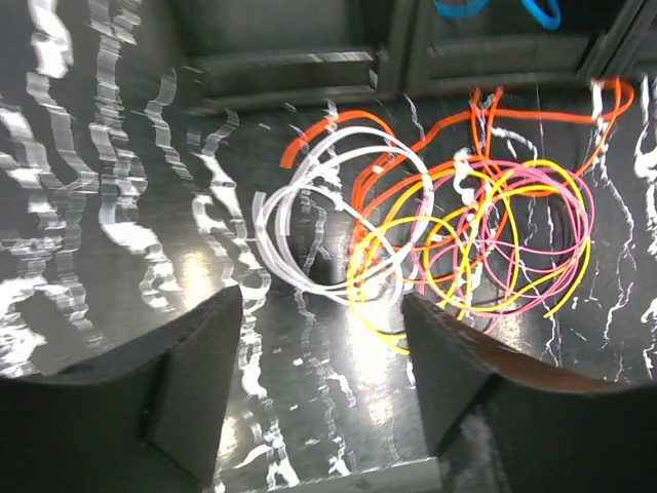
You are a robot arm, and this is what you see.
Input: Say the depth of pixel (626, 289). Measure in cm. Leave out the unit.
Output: 27.6
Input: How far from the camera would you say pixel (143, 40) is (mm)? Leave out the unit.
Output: 237
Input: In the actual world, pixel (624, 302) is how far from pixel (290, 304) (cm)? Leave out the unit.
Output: 23.2
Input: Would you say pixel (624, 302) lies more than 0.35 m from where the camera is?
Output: No.
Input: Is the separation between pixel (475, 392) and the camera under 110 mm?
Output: Yes.
